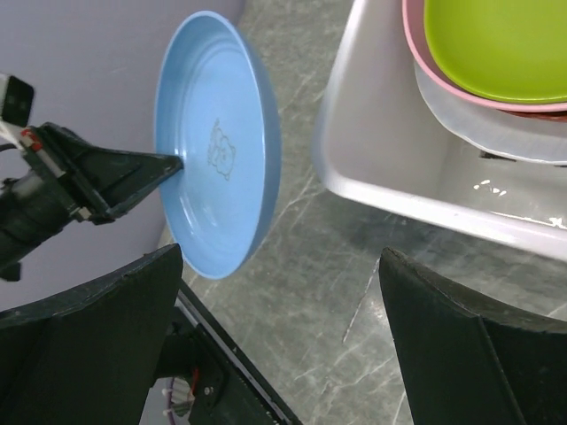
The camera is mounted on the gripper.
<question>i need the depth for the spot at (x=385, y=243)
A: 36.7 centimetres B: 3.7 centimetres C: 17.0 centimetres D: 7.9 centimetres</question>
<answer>A</answer>
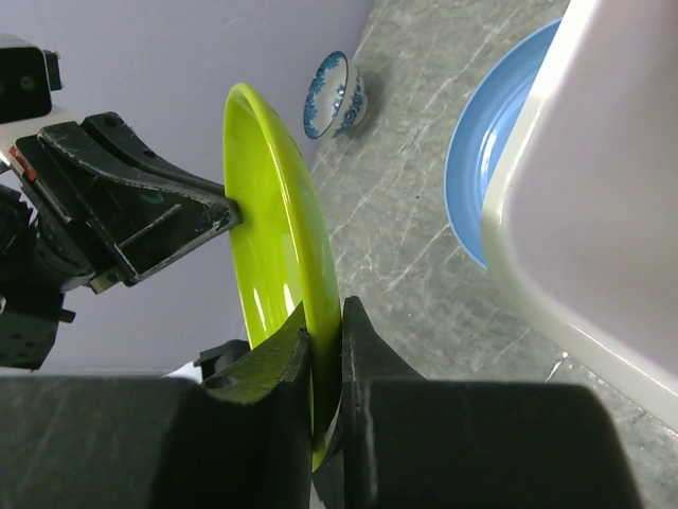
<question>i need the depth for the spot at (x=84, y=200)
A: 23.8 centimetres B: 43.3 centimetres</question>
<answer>A</answer>
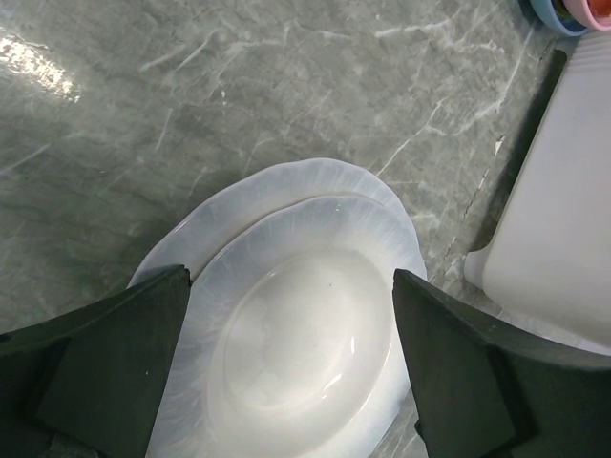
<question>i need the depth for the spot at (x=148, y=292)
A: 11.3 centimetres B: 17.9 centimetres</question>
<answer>A</answer>
